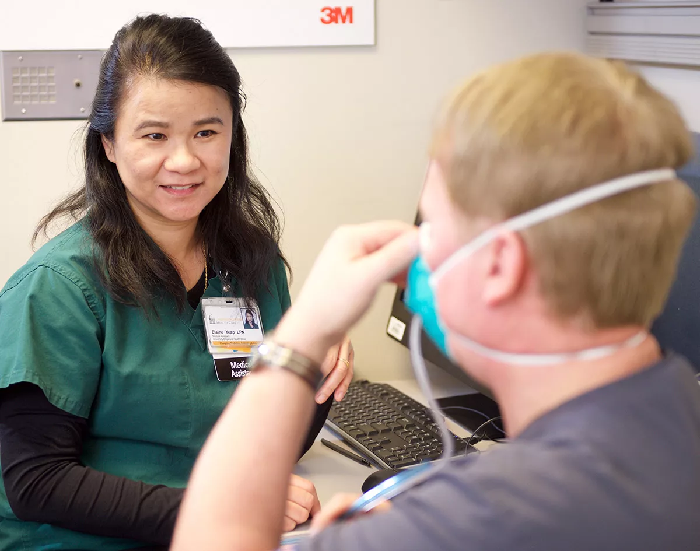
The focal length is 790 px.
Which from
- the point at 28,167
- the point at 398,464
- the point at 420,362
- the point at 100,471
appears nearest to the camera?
the point at 420,362

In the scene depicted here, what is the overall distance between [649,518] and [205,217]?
1222mm

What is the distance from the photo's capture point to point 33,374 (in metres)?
1.22

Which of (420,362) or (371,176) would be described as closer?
(420,362)

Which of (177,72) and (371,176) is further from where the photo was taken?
(371,176)

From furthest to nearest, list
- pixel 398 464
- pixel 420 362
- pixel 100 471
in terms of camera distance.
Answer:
pixel 398 464
pixel 100 471
pixel 420 362

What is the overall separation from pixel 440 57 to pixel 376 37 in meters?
0.19

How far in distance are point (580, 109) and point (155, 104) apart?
3.14 feet

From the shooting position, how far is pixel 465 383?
2.02 metres

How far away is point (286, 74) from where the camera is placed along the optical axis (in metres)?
2.00

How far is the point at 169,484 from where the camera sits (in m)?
1.41

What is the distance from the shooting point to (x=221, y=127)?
1495mm

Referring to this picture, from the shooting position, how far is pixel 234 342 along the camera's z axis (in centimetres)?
151

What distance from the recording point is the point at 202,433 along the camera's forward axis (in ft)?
4.75

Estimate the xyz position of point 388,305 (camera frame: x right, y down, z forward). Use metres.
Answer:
(0.11, 0.08, 2.21)

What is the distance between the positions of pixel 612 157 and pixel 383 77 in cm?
152

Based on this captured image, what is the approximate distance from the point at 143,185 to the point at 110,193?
0.27ft

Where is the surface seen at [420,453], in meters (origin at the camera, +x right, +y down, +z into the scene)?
(0.14, 0.36, 1.59)

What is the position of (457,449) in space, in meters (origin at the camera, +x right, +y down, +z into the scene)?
(0.22, 0.35, 1.60)

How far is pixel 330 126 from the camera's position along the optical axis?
206cm

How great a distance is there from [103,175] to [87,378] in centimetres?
42

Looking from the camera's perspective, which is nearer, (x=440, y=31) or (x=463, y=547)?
(x=463, y=547)

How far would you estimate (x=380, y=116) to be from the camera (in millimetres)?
2086
